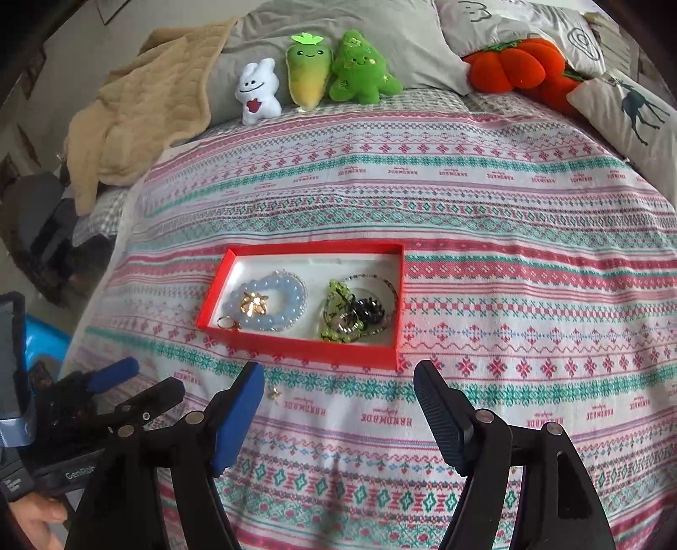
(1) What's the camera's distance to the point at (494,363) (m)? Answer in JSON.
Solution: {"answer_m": 0.191}
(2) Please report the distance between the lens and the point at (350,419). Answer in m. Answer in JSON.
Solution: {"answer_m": 0.200}
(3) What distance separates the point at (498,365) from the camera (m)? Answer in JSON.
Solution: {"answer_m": 0.188}
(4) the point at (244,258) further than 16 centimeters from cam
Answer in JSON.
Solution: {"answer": true}
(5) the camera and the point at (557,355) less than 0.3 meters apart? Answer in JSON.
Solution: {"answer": true}
